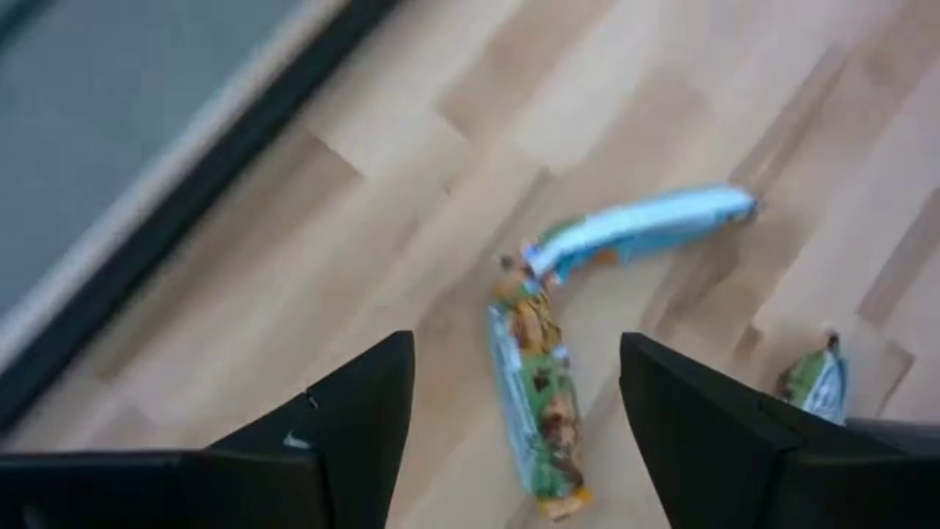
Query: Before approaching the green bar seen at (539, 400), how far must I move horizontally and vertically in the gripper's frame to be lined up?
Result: right: 22 mm, down: 87 mm
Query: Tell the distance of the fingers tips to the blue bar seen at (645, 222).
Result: approximately 156 mm
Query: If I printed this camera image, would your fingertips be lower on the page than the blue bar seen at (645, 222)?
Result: yes
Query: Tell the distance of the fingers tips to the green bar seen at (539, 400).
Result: approximately 137 mm
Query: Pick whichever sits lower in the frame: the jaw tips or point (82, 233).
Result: the jaw tips
